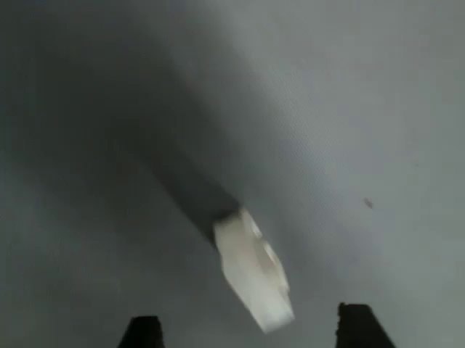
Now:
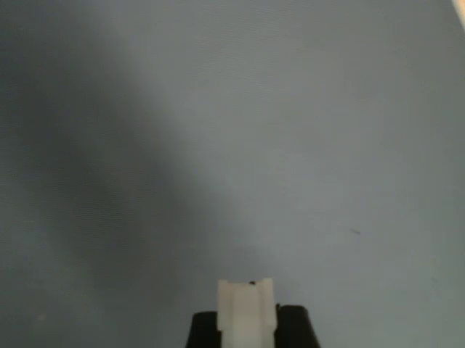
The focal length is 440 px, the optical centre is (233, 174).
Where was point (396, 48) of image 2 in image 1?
out of view
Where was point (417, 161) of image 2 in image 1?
out of view
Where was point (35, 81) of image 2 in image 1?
out of view
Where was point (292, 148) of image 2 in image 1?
[259, 63]
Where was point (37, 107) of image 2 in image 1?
out of view
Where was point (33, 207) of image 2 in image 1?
out of view
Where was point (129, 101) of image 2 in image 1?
out of view
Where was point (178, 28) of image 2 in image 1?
out of view
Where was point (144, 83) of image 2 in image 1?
out of view
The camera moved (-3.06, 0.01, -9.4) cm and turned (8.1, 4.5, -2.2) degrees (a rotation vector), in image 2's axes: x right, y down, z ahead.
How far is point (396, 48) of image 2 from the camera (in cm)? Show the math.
In image 1: out of view, so can't triangulate
Estimated depth ≈ 21.3 cm
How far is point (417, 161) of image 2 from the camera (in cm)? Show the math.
In image 1: out of view, so can't triangulate
Estimated depth ≈ 23.0 cm
